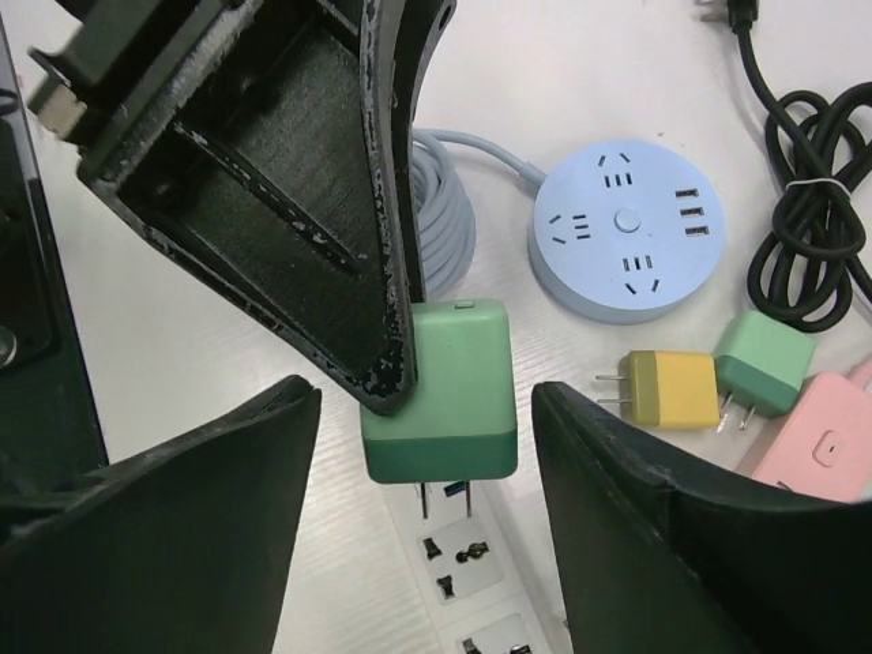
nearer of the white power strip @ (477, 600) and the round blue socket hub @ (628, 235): the white power strip
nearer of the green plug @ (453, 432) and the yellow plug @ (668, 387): the green plug
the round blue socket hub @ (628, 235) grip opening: 0.112m
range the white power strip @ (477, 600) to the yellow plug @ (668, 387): 0.145m
